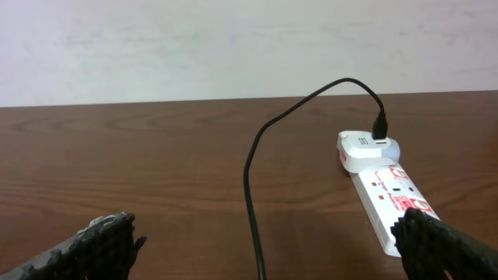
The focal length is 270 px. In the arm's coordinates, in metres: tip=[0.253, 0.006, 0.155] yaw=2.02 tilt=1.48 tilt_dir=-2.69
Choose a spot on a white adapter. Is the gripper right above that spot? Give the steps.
White adapter: at (389, 193)
Where the gripper would land: below the image
Offset right in the image: about 0.136 m
Offset up in the image: about 0.164 m
Image right, in the arm's axes = (cos(yaw), sin(yaw)) = (cos(2.02), sin(2.02)) = (-0.434, 0.901)
Image up, in the arm's axes = (-sin(yaw), cos(yaw)) = (-0.901, -0.434)
Move = offset right * image right + offset up * image up = 0.136 * (-0.434, 0.901) + 0.164 * (-0.901, -0.434) = (-0.207, 0.051) m
Goal = tip + move = (0.253, 0.006) + (-0.207, 0.051) = (0.046, 0.057) m
Length of the move = sqrt((-0.207)^2 + 0.051^2) = 0.213 m
Lined up (within 0.02 m)? 0.213 >= 0.02, so no
